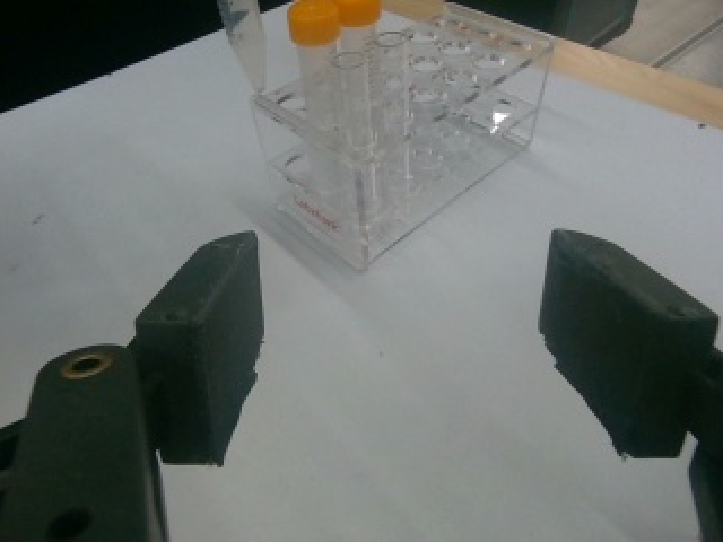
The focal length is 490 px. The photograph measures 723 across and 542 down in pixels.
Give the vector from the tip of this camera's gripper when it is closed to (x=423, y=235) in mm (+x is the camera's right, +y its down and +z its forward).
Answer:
(25, -26, 166)

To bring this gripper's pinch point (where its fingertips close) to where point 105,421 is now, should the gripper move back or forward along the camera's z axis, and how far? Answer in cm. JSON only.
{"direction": "back", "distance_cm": 5.3}

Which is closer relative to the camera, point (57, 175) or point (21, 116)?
point (57, 175)

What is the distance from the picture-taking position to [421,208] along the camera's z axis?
0.28 m

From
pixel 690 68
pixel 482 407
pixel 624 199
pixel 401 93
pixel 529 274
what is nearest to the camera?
pixel 482 407

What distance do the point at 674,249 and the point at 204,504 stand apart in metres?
0.26

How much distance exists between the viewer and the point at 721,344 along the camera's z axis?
0.729 ft

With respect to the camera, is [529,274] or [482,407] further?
[529,274]

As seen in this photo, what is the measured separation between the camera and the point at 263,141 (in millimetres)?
265

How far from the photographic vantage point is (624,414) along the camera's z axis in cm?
7.6

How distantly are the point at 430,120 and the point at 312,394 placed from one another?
13.9cm

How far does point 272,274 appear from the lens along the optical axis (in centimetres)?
26.5

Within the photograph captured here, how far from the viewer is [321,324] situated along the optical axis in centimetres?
24.2

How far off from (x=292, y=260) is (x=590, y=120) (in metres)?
0.23

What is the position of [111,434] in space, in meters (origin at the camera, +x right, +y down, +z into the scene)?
(-0.029, 0.019, 0.057)

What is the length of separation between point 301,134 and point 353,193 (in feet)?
0.12

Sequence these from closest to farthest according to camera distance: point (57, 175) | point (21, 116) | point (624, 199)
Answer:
point (624, 199) → point (57, 175) → point (21, 116)

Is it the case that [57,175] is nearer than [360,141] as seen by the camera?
No

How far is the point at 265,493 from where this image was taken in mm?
191

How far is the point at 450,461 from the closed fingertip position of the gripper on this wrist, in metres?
0.11

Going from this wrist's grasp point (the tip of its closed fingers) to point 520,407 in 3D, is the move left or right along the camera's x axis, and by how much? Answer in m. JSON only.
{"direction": "right", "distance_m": 0.058}

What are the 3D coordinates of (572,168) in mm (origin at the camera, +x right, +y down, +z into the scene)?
(135, -66, 310)

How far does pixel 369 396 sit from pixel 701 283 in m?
0.18

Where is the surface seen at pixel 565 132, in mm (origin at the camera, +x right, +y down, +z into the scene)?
(141, -96, 336)

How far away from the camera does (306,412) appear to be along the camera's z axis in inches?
8.36

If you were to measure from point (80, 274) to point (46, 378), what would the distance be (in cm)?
23.5

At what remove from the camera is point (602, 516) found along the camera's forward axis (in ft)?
0.59
